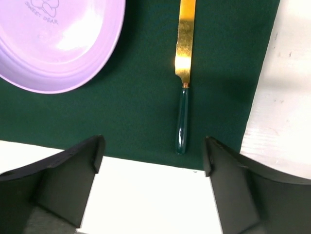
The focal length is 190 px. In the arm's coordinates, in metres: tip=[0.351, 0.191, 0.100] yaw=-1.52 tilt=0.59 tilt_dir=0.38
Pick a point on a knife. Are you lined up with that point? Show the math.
Knife: at (181, 122)
Spot straight below the gripper: (169, 111)
Error right in the picture ≈ 0.015 m
Error up in the picture ≈ -0.011 m
Picture right, in the arm's axes = (cos(yaw), sin(yaw)) = (cos(-1.52), sin(-1.52)) = (0.051, -0.999)
Picture up, in the arm's axes = (-sin(yaw), cos(yaw)) = (0.999, 0.051)
Move = error right · picture right + error up · picture up = 0.015 · (0.051, -0.999) + (-0.011) · (0.999, 0.051) = (-0.010, -0.016) m
New position = tip + move = (0.351, 0.191) + (-0.010, -0.016) = (0.341, 0.175) m
Distance to move = √((-0.010)² + (-0.016)²) = 0.019 m
Lined up (within 0.02 m)? 0.019 < 0.02, so yes
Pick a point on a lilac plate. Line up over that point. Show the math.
Lilac plate: at (58, 49)
Spot straight below the gripper: (169, 111)
Error right in the picture ≈ -0.129 m
Error up in the picture ≈ 0.069 m
Picture right, in the arm's axes = (cos(yaw), sin(yaw)) = (cos(-1.52), sin(-1.52)) = (0.051, -0.999)
Picture up, in the arm's axes = (-sin(yaw), cos(yaw)) = (0.999, 0.051)
Move = error right · picture right + error up · picture up = -0.129 · (0.051, -0.999) + 0.069 · (0.999, 0.051) = (0.062, 0.132) m
New position = tip + move = (0.351, 0.191) + (0.062, 0.132) = (0.413, 0.323) m
Distance to move = √(0.062² + 0.132²) = 0.146 m
Lined up to begin with (within 0.02 m)? 0.146 ≥ 0.02, so no
